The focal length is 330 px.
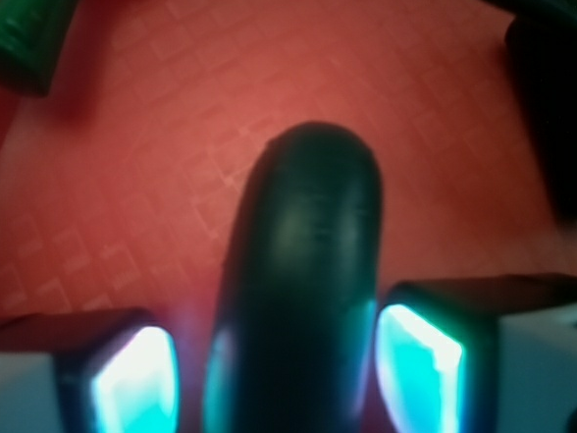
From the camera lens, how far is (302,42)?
0.072 m

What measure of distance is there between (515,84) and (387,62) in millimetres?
32

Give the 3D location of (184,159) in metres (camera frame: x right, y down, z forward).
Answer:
(-0.022, -0.012, 0.067)

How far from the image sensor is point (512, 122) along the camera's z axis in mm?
74

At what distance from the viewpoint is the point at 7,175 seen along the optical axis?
6.3 centimetres

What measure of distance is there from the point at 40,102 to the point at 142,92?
0.023 meters

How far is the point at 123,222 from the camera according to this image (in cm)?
6.5

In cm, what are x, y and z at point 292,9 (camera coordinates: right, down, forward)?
(0.1, -4.8, 7.3)

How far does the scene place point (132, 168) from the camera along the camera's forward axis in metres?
0.066

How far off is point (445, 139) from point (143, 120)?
6.6cm

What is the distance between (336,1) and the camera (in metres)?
0.074

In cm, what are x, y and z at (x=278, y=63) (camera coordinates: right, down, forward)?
(-0.2, -3.4, 7.1)

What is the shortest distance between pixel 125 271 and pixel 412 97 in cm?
7.3

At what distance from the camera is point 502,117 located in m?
0.074

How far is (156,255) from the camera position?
65mm

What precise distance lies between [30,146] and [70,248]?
0.080ft

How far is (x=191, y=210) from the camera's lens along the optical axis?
0.066 m

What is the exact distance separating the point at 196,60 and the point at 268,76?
1.6cm
